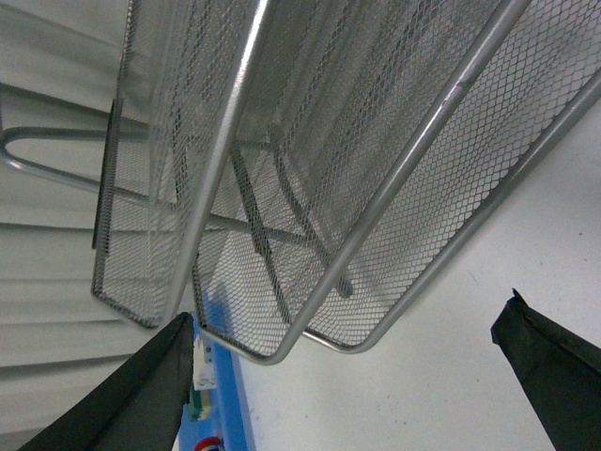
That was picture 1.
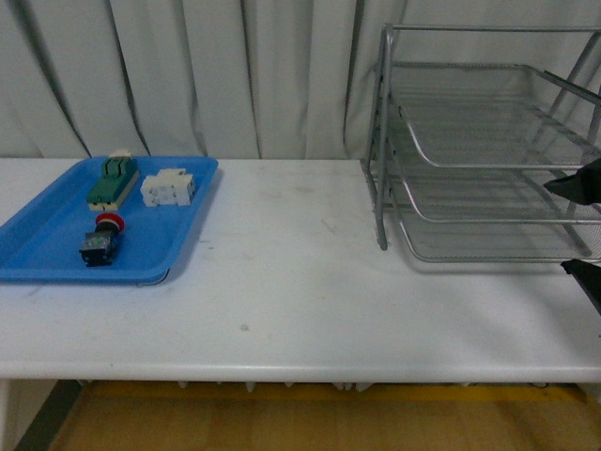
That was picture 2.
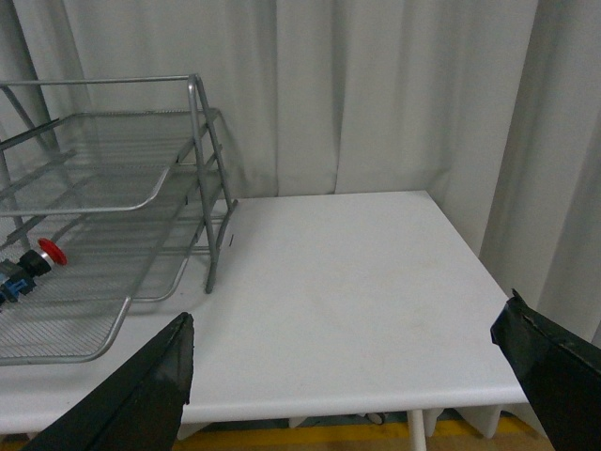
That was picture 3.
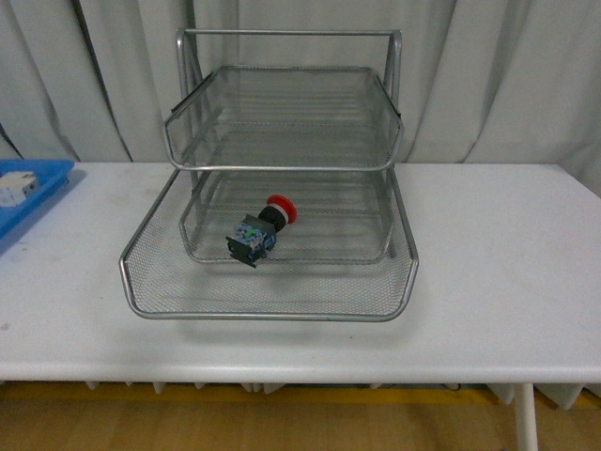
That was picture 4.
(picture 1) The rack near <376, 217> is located 0.055 metres from the end effector's fingertips.
